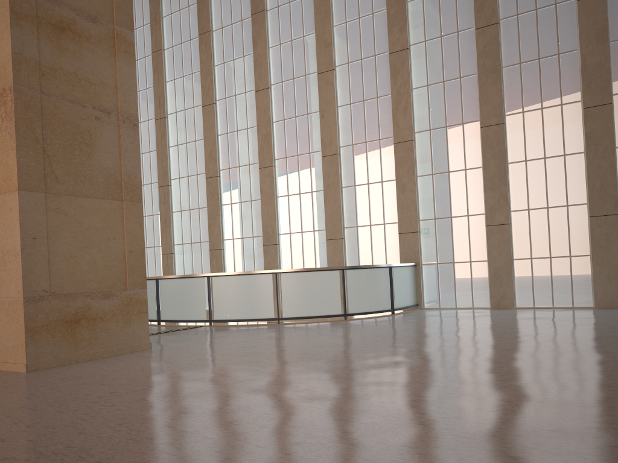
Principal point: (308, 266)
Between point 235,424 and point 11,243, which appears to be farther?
point 11,243

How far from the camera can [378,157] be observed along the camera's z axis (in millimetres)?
21210

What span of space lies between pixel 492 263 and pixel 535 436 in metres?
14.6

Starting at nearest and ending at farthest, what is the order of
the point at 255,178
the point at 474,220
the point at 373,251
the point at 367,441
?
the point at 367,441, the point at 474,220, the point at 373,251, the point at 255,178

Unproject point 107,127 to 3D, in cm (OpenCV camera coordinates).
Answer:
(-459, -316, 1213)

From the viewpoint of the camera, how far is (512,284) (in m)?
18.5

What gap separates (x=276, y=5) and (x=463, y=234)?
1327 cm

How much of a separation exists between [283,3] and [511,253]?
14666 millimetres

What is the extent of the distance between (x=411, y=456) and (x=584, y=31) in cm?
1742

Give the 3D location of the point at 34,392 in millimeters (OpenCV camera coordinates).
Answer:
(-4257, 1962, 8289)

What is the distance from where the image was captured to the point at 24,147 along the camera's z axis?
34.3ft

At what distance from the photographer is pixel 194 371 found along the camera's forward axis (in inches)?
373

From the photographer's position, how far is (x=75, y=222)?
37.2 feet

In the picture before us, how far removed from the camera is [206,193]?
26.2m

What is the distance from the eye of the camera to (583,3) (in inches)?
675

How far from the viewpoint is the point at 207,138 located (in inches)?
1017

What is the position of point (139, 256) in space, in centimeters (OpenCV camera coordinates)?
(-403, -24, 1268)

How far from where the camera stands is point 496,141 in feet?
61.2

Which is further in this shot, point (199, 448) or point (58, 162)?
point (58, 162)

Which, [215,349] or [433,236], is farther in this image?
[433,236]

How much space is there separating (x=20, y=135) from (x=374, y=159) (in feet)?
45.2

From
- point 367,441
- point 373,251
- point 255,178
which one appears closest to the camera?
point 367,441

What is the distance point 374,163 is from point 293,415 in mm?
16429
